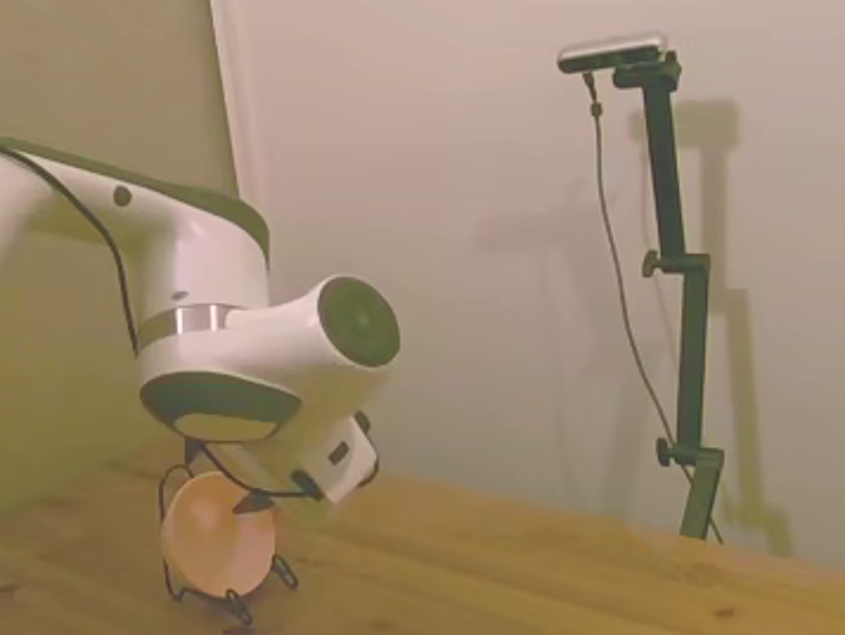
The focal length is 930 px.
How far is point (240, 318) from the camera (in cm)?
61.0
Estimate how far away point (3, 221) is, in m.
0.512
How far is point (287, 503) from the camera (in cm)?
79.3
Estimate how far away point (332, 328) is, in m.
0.601
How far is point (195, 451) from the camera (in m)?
0.864
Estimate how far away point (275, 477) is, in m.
0.781
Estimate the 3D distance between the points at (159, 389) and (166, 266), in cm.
8.7
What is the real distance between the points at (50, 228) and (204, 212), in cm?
10.5
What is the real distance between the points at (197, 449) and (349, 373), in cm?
29.2
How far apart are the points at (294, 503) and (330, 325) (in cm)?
23.9
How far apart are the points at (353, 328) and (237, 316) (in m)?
0.077
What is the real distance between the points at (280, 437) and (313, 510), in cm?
10.5
